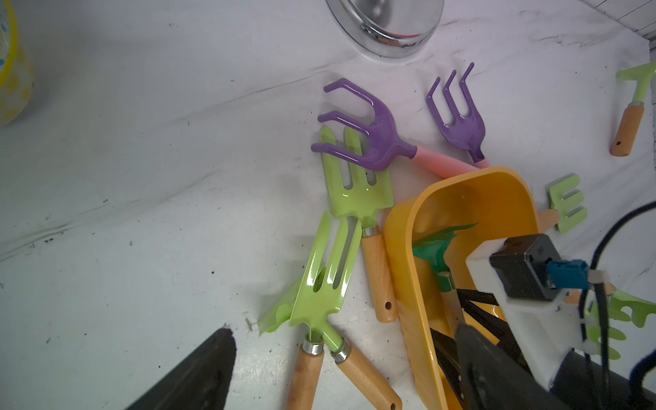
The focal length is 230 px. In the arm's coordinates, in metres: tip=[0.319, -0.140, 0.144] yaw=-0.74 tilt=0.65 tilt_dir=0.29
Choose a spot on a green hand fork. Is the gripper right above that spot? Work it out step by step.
Green hand fork: pixel (360, 201)
Spot straight below the gripper: (288, 273)
Gap right in the image ≈ 0.071 m
Gap up in the image ≈ 0.065 m
Image right, in the arm's axes = (cos(yaw), sin(yaw)) = (cos(-0.74), sin(-0.74)) = (0.738, -0.674)
Image up, in the arm's axes = (-sin(yaw), cos(yaw)) = (0.674, 0.738)
Move = gap right · image right + gap up · image up = 0.071 · (0.738, -0.674) + 0.065 · (0.674, 0.738) = (0.096, 0.000) m
Goal = tip + move = (0.319, -0.140) + (0.096, 0.000) = (0.415, -0.140) m
Length of the move = √(0.096² + 0.000²) = 0.096 m
Lined up (within 0.02 m)? 0.096 ≥ 0.02, so no
